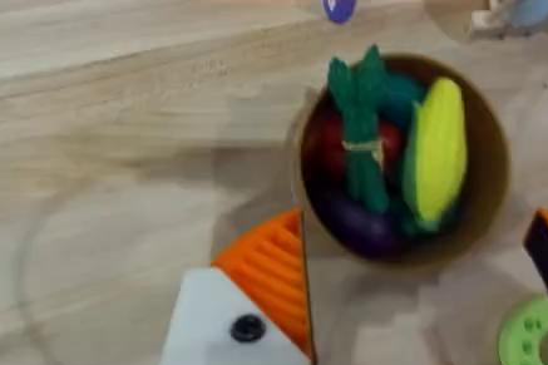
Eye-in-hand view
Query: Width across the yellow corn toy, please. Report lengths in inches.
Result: 1.6 inches
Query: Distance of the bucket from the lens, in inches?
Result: 12.4 inches
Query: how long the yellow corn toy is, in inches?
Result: 4.1 inches
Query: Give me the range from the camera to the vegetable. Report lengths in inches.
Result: 12.0 inches
